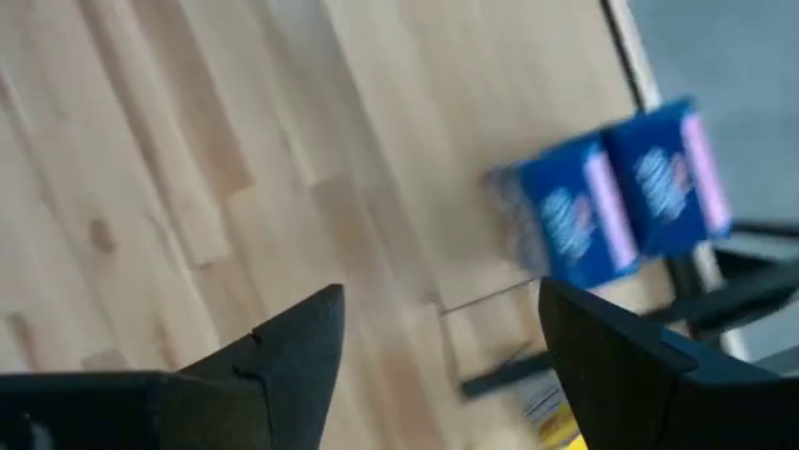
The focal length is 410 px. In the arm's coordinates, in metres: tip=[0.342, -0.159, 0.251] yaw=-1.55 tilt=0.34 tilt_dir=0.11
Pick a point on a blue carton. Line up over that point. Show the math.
Blue carton: at (658, 148)
Where the gripper would land: (429, 244)
Gap right in the image ≈ 0.105 m
Gap up in the image ≈ 0.053 m
Image right, in the arm's axes = (cos(yaw), sin(yaw)) = (cos(-1.55), sin(-1.55)) = (0.021, -1.000)
Image up, in the arm's axes = (-sin(yaw), cos(yaw)) = (1.000, 0.021)
Move = gap right · image right + gap up · image up = 0.105 · (0.021, -1.000) + 0.053 · (1.000, 0.021) = (0.055, -0.104) m
Target = tip + move = (0.342, -0.159) + (0.055, -0.104) = (0.397, -0.263) m
Distance to move = √(0.055² + (-0.104)²) = 0.118 m
Already lined up (within 0.02 m)? 0.118 ≥ 0.02, so no
